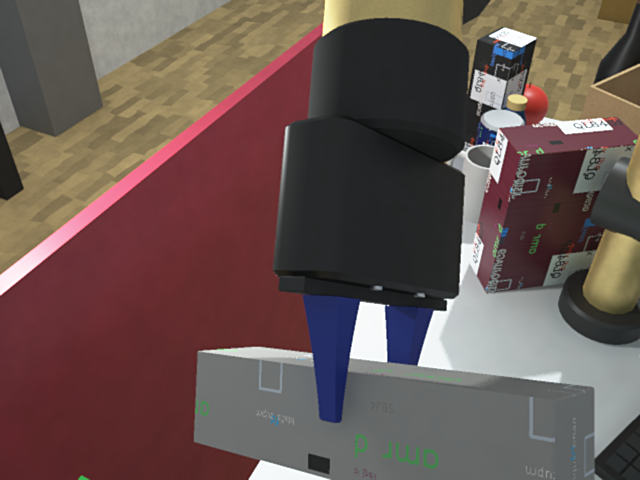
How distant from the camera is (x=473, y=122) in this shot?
1.110 meters

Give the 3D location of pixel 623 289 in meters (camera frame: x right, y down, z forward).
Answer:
(0.362, 0.059, 0.770)

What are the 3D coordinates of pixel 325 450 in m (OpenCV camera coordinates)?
(0.002, 0.087, 0.267)

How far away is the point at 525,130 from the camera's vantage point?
77.1cm

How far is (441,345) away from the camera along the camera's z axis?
0.801 meters

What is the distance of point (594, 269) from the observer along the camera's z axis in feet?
2.594

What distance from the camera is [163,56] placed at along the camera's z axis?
3.471m

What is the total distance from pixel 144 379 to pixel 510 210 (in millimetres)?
517

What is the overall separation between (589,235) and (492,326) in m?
0.173

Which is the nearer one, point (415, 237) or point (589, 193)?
point (415, 237)

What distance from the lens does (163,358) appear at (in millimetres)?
883

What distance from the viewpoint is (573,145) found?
74.6cm

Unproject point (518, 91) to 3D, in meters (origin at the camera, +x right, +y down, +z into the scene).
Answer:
(0.331, -0.247, 1.077)

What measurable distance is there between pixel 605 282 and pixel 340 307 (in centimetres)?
62.2

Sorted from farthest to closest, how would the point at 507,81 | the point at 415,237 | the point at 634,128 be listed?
the point at 507,81 > the point at 634,128 > the point at 415,237

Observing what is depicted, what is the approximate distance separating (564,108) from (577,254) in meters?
2.461

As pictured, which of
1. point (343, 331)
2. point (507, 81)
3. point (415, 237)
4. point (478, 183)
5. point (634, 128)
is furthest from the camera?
point (507, 81)

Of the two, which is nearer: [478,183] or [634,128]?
[634,128]

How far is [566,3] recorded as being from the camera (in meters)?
4.127

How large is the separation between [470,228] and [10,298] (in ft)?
2.110

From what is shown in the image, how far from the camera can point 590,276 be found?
0.802 m

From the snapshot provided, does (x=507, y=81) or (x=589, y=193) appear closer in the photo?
(x=589, y=193)

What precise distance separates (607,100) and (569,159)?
162 mm
